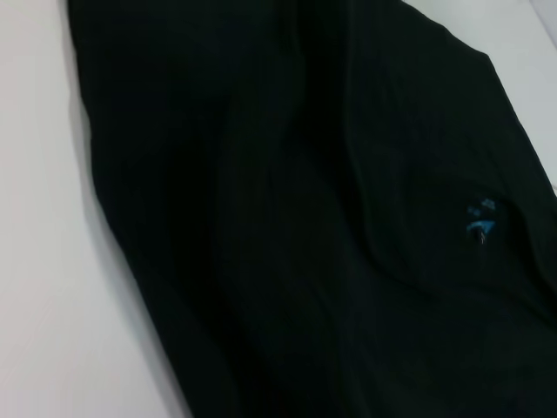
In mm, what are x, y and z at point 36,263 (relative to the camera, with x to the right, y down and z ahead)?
(-77, 17, 175)

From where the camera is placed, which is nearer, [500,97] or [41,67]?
[41,67]

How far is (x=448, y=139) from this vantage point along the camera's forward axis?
1.426 feet

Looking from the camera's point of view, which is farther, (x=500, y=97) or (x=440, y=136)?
(x=500, y=97)

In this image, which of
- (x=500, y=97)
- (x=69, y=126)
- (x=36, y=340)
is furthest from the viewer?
(x=500, y=97)

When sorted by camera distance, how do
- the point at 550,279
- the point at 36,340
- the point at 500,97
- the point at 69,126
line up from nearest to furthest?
the point at 36,340 → the point at 69,126 → the point at 550,279 → the point at 500,97

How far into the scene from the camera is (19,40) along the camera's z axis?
210mm

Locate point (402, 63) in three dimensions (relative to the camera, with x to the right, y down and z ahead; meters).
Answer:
(0.108, -0.124, 0.446)

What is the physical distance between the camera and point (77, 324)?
0.571ft

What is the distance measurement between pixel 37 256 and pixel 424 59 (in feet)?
1.31

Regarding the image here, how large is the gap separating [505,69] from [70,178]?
2.058 ft

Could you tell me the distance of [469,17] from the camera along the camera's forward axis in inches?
27.03

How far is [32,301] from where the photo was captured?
16.9 centimetres

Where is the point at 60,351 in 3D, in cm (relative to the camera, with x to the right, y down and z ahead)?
(-6.6, 4.4, 16.7)

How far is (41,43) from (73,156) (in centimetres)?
5.2

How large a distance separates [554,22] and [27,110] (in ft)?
3.44

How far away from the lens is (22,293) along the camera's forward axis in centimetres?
16.8

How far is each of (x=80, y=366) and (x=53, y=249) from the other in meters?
0.04

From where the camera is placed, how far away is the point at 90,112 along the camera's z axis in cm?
21.8

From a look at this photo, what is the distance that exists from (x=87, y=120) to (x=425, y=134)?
10.95 inches

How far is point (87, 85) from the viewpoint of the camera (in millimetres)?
223

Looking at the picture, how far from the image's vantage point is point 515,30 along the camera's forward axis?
82.6 centimetres

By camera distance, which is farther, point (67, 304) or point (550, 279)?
point (550, 279)
